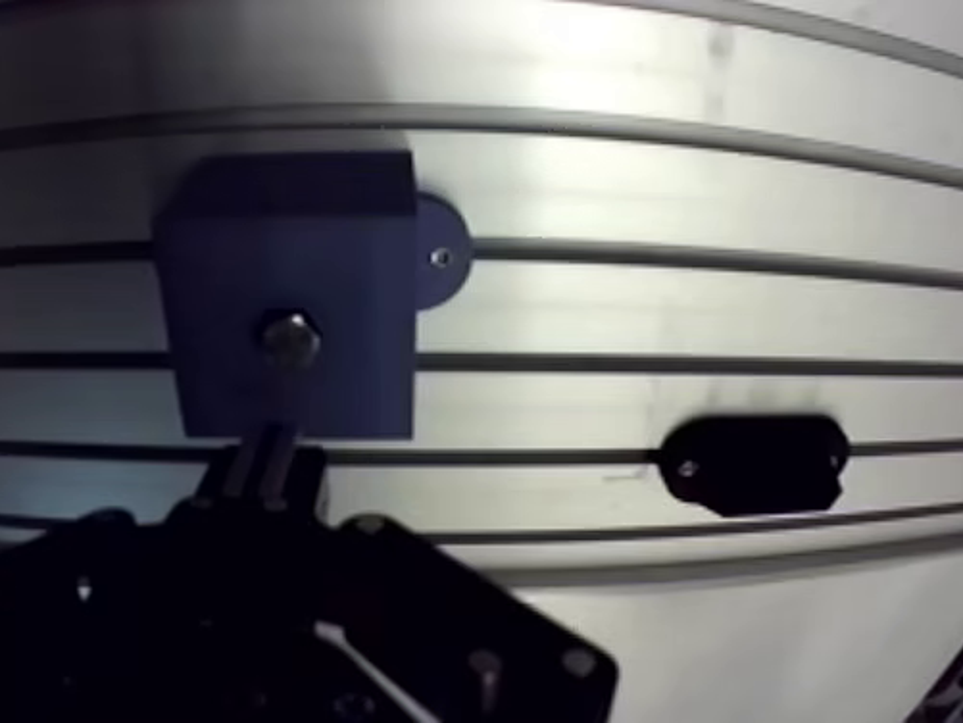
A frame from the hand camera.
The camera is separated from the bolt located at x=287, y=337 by 211 millimeters.
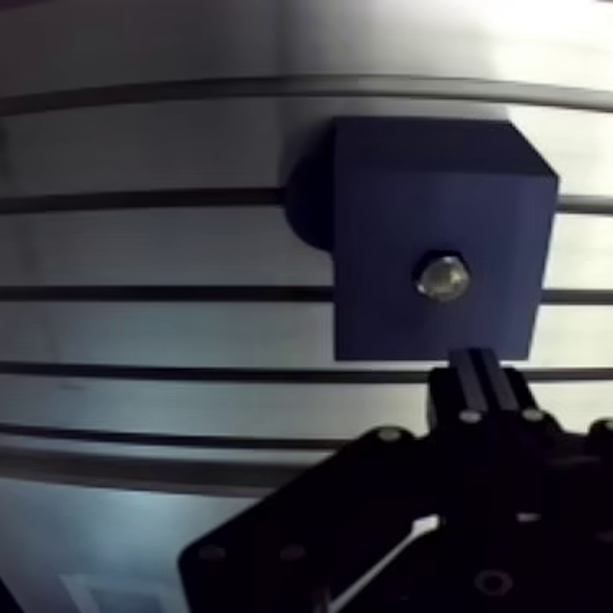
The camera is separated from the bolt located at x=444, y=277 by 211 millimeters.
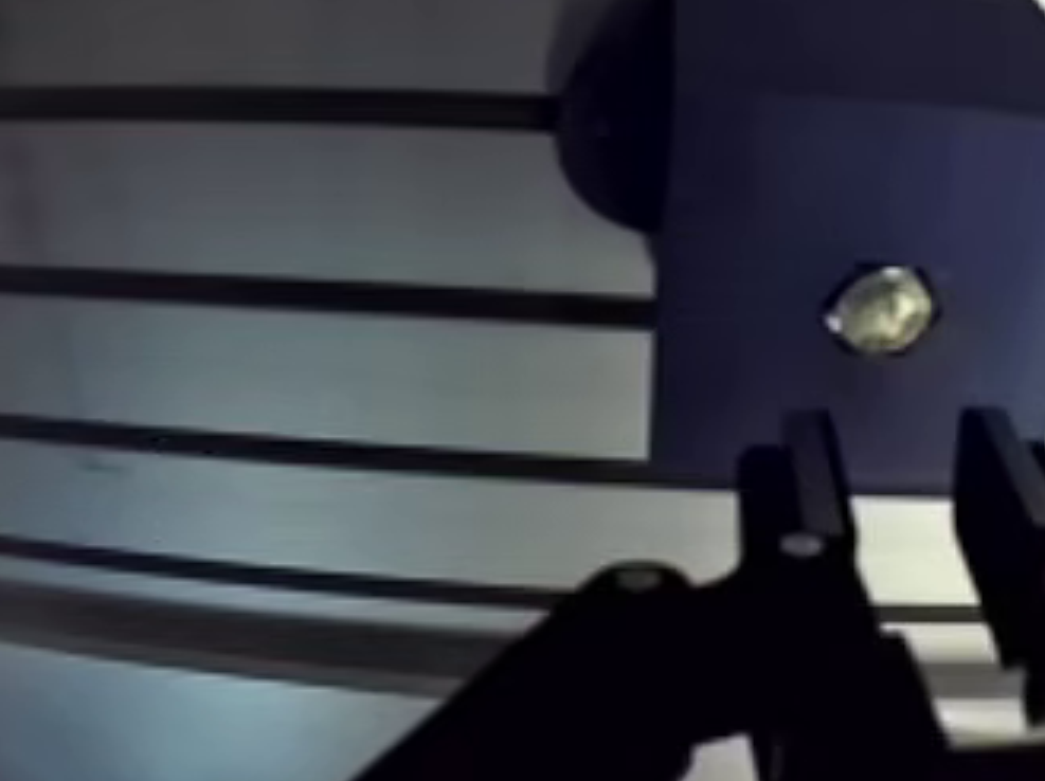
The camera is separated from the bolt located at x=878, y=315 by 202 millimeters.
